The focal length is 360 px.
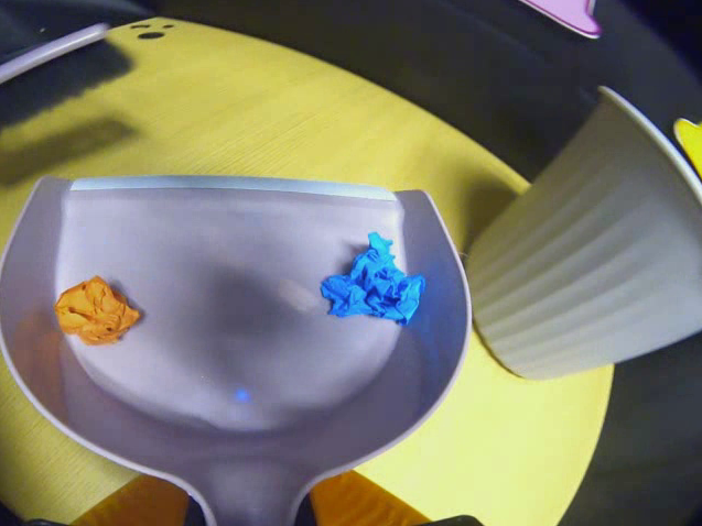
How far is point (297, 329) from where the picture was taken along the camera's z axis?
0.17 meters

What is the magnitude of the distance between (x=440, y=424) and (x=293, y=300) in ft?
0.43

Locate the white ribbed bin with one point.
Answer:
[597,244]

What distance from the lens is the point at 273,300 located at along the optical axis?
0.17 metres

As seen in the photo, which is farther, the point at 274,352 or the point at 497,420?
the point at 497,420

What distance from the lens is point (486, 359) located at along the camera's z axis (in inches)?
9.43

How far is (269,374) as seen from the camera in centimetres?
15.2

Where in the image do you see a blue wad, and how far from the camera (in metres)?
(373, 283), 0.177 metres

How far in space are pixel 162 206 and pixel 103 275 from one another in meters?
0.05

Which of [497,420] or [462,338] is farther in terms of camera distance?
[497,420]

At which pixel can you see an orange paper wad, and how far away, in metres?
(96,310), 0.129 metres

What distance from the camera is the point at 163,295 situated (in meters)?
0.15

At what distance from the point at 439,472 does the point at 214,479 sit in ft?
0.50

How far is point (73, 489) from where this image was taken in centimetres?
10.3

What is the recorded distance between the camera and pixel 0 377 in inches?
4.52

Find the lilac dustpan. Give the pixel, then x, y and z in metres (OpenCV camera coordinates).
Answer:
[234,332], at (-0.054, 0.037, 0.156)

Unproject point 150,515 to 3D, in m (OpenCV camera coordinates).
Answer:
(-0.052, 0.084, 0.065)

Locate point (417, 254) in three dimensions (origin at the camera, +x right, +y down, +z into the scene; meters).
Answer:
(0.037, -0.006, 0.195)

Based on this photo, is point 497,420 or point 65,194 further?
point 497,420

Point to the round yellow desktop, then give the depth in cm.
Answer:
[223, 112], 28.5 cm

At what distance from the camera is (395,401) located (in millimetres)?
145

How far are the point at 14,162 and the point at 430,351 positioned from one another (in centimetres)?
34.9
